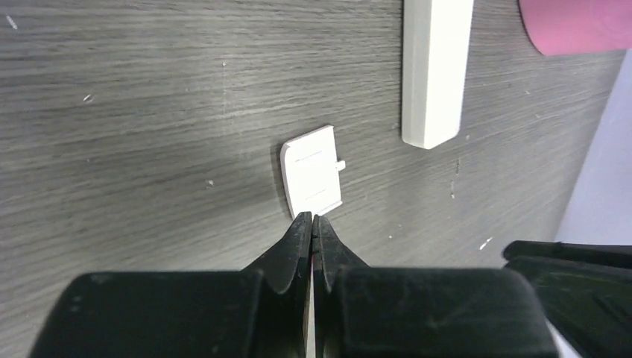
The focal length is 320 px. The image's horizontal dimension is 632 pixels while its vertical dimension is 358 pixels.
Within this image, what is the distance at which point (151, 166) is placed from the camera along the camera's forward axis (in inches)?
4.90

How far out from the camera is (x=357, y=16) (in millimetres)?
157

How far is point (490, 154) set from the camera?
297 mm

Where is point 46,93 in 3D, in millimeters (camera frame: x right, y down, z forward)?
(-84, -27, 99)

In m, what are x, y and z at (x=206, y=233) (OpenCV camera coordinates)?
(-0.051, 0.025, 0.149)

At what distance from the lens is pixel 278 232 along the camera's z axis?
175 millimetres

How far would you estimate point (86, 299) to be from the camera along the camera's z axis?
0.032 meters

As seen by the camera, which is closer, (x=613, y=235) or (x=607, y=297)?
(x=607, y=297)

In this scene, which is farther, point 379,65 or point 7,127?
point 379,65

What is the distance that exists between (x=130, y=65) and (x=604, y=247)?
0.235m

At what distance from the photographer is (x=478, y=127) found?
0.266 metres

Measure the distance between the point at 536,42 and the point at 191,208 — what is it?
0.300 meters

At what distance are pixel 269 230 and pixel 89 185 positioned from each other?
8.4 centimetres

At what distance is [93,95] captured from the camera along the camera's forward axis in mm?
106

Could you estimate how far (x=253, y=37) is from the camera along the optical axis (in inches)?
5.15

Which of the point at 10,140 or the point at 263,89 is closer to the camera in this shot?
the point at 10,140

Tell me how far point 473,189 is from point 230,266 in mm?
238

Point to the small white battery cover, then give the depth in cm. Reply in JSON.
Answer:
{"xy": [313, 178], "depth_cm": 17.5}
